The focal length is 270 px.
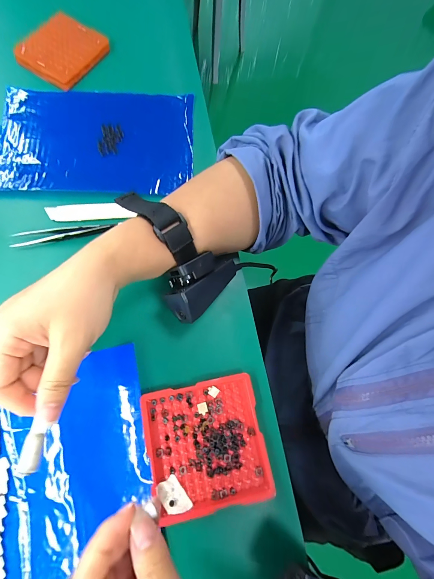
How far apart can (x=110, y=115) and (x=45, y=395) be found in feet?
1.026

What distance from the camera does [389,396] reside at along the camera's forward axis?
213 millimetres

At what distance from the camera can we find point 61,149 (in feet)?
1.008

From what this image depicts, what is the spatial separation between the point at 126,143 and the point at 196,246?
185 millimetres

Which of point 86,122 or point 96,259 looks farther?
point 86,122

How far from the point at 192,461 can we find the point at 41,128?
389 mm

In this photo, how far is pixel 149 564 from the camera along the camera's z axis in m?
0.141

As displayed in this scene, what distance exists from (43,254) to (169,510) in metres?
0.267

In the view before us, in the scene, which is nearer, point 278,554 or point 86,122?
point 278,554

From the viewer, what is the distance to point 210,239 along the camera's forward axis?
9.35 inches

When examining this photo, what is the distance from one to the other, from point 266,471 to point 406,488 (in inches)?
3.97

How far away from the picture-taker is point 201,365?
0.852 ft

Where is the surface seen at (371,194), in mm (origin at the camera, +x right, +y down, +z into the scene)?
(113, -70, 202)

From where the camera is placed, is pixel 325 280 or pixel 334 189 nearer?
pixel 334 189

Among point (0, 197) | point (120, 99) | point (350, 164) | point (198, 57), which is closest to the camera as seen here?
point (350, 164)

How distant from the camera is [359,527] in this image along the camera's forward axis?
0.980 feet

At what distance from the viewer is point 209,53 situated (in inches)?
55.50

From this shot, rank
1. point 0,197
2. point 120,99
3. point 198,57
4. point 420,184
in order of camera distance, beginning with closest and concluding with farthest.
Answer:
point 420,184 → point 0,197 → point 120,99 → point 198,57

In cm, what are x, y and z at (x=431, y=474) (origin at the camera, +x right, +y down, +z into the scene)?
(14.6, 12.6, 18.9)

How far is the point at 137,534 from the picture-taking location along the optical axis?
0.486 feet

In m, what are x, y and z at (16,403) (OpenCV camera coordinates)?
(-0.129, 0.073, 0.172)

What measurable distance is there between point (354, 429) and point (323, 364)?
66 mm

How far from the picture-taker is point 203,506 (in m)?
0.223
